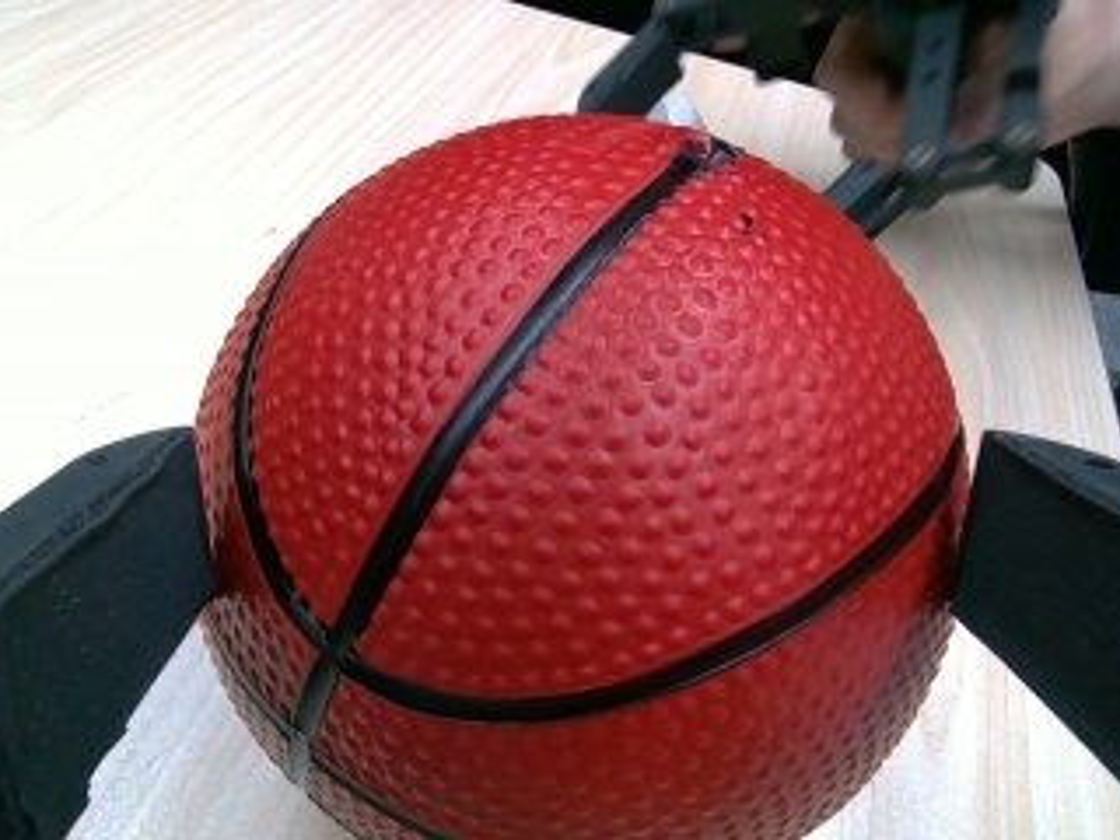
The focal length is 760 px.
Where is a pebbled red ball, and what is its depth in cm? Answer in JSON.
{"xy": [586, 474], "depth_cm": 6.9}
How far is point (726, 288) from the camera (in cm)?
7.3
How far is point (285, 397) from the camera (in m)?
0.078
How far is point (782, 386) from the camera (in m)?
0.072
